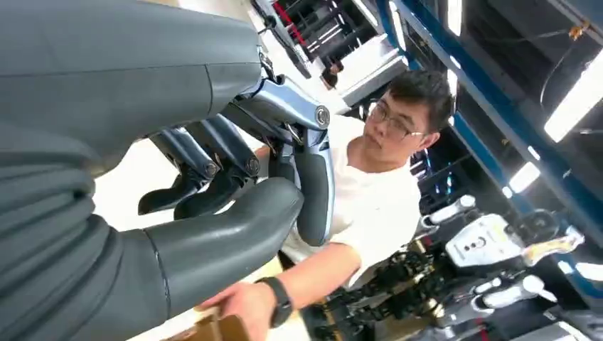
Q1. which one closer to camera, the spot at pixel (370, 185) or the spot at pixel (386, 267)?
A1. Should be the spot at pixel (370, 185).

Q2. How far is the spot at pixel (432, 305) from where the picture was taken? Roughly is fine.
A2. Approximately 7 ft.

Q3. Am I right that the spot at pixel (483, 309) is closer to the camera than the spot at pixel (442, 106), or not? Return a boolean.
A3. false

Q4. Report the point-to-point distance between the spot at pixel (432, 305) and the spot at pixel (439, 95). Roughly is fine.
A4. Best guess: 6 ft.

